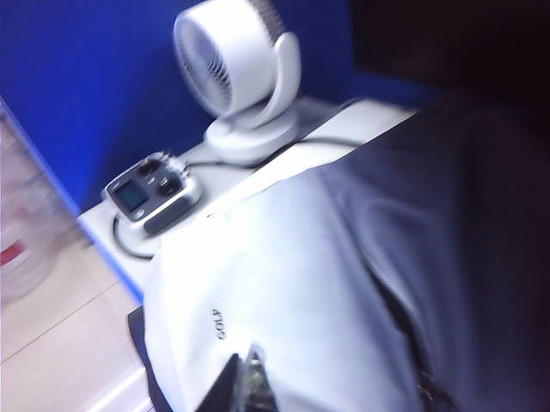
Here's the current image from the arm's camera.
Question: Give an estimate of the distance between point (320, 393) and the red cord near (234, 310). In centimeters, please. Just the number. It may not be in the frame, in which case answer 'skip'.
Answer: skip

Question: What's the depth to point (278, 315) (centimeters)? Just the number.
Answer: 35.7

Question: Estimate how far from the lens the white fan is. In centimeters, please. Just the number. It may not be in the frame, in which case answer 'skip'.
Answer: 71.3

